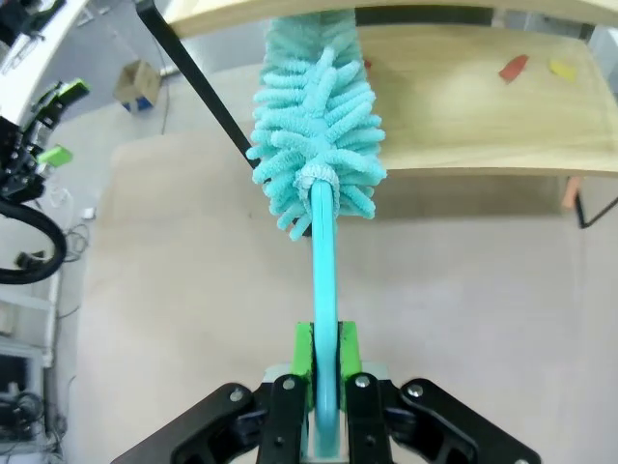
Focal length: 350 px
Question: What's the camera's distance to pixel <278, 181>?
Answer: Approx. 6.3 inches

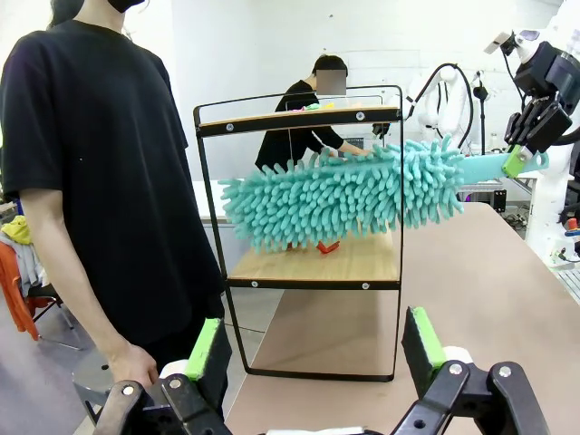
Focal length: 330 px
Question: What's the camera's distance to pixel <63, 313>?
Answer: Approx. 72.5 inches

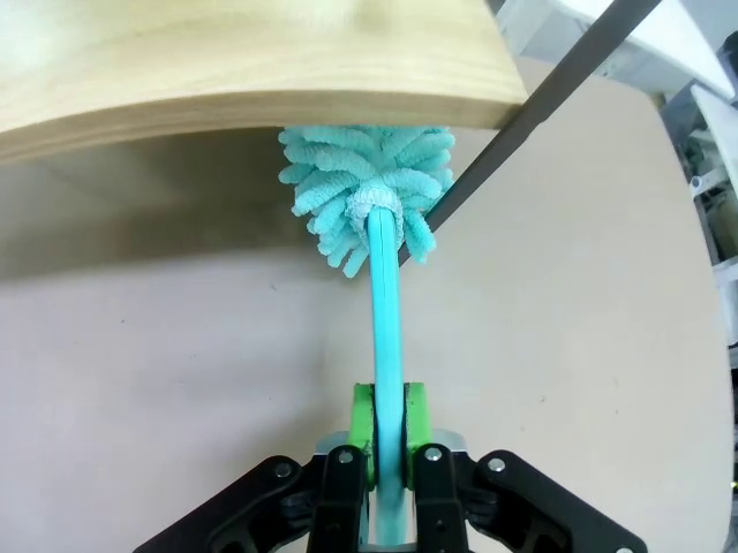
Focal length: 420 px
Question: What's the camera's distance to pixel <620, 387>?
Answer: Approx. 9.9 inches

